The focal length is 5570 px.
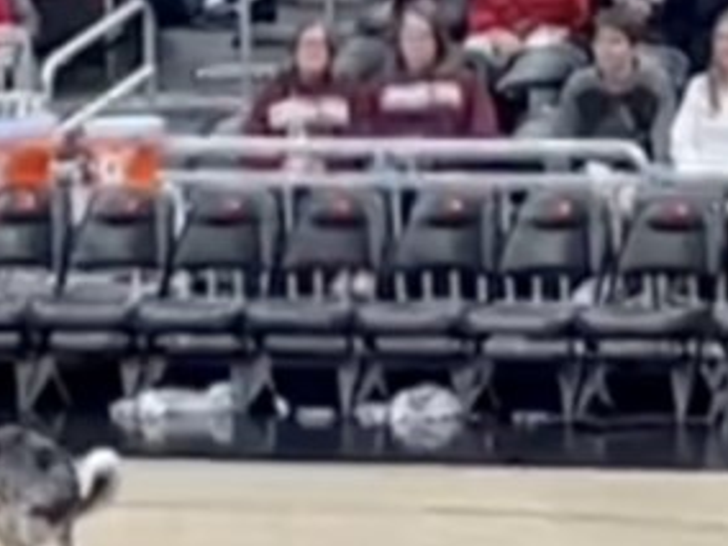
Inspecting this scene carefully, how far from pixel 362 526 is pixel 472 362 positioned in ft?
9.64

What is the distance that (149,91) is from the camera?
23.7 metres

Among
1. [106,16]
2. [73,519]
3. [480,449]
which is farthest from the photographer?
[106,16]

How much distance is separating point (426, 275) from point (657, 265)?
1.05 m

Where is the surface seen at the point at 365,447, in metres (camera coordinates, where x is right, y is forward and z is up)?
(0.00, 20.05, -0.63)

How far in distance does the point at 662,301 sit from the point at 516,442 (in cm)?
90

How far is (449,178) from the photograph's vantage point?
2108 centimetres

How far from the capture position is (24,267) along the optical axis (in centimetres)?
2144

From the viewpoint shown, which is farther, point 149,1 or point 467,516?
point 149,1

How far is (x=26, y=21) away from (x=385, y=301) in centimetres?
295

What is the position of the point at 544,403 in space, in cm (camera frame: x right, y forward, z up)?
(67, 2085, -49)

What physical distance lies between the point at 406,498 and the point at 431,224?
2.63 metres

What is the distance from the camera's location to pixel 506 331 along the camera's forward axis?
2038 cm

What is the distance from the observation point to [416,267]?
20855mm

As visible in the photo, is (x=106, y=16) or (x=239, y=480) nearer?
(x=239, y=480)

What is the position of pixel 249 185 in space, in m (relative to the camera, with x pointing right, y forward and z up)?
(-0.43, 21.24, 0.33)

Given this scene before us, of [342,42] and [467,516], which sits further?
[342,42]

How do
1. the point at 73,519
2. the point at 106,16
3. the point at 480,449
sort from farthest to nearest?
the point at 106,16 > the point at 480,449 > the point at 73,519

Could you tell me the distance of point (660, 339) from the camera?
2023 centimetres

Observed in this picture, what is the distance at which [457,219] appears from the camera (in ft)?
68.3

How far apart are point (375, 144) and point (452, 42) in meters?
0.93

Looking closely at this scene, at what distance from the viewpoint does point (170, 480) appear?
19026mm

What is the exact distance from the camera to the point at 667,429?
66.9ft
